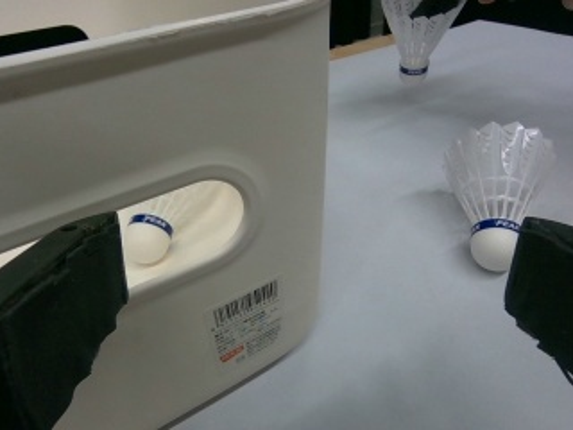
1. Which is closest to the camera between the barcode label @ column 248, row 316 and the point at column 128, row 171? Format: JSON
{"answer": "point at column 128, row 171"}
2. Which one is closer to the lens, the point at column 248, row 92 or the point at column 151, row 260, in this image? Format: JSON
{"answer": "point at column 248, row 92"}
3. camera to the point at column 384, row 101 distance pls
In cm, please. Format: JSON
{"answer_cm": 40.9}
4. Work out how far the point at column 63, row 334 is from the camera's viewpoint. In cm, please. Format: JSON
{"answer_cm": 6.4}
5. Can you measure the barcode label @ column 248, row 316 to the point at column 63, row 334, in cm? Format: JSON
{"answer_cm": 8.2}
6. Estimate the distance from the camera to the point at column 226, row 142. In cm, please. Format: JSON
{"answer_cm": 10.0}
